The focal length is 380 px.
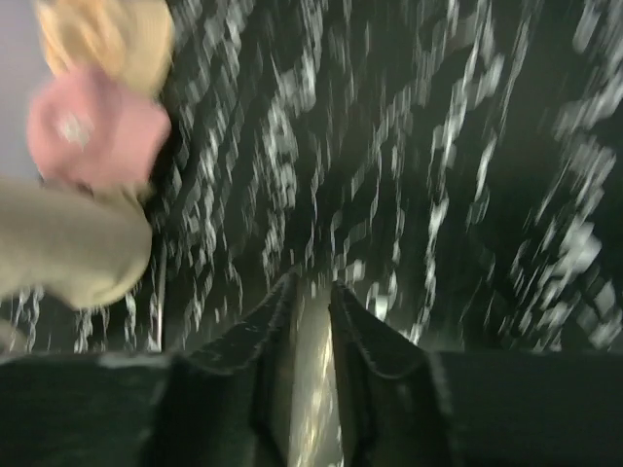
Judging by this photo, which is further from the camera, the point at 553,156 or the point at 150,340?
the point at 150,340

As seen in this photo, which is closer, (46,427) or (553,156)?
(46,427)

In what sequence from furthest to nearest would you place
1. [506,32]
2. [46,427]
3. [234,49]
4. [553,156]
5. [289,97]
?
[234,49] → [289,97] → [506,32] → [553,156] → [46,427]

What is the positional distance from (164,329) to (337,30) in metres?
0.450

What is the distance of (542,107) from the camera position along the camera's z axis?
363 mm

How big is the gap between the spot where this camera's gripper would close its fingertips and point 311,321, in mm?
284

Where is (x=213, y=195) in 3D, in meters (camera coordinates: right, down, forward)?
(-0.137, -0.058, 0.514)

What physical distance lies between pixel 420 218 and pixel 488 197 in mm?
68

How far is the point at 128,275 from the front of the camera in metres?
0.517

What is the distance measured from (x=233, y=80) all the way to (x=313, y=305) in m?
0.338

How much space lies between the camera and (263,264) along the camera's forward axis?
46.2 centimetres

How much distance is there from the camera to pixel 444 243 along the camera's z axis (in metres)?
0.379

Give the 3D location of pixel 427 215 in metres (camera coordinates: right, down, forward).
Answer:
(0.115, -0.023, 0.391)

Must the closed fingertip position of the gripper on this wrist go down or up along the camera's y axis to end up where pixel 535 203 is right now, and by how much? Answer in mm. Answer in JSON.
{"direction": "up", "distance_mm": 51}

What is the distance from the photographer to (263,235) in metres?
0.470

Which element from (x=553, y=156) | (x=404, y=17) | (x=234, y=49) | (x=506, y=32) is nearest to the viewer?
(x=553, y=156)

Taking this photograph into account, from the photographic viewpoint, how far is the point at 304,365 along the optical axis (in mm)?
418

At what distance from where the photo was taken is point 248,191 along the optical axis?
0.491 metres

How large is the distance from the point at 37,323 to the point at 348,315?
0.716 meters

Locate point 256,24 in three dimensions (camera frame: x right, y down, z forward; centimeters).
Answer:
(-8.4, -30.2, 53.7)

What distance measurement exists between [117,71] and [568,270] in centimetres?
65.5

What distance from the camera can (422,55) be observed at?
1.387ft

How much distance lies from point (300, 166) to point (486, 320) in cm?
26.6

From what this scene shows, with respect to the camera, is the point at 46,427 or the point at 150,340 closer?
the point at 46,427

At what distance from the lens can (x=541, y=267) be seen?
34.0 cm

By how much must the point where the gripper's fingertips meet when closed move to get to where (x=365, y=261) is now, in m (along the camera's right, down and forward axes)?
(0.056, 0.006, 0.261)

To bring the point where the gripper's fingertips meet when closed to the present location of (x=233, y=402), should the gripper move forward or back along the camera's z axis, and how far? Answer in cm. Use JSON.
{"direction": "back", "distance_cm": 10.1}
